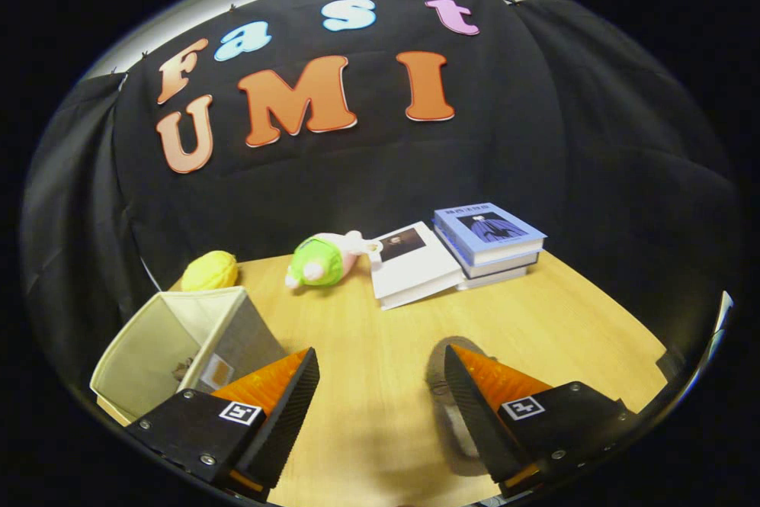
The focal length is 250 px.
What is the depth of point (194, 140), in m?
0.601
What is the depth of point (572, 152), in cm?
64.0
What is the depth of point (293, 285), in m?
0.494
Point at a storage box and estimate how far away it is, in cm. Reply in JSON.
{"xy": [202, 326], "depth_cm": 27.8}
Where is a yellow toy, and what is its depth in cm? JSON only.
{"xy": [212, 269], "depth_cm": 51.2}
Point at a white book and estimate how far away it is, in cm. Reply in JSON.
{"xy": [415, 269], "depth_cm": 45.0}
